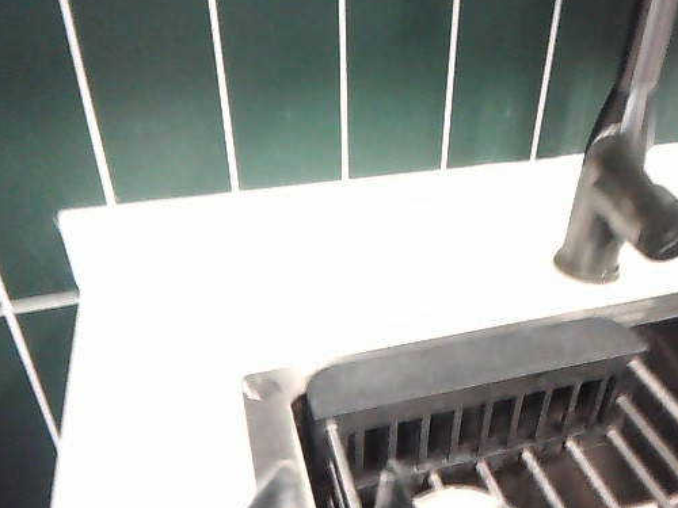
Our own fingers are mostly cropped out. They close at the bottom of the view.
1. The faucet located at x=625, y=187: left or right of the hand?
Hmm, right.
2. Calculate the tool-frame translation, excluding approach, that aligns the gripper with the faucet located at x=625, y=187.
The gripper should go 14.6 cm right and 7.6 cm down.
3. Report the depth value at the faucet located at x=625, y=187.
38.2 cm.
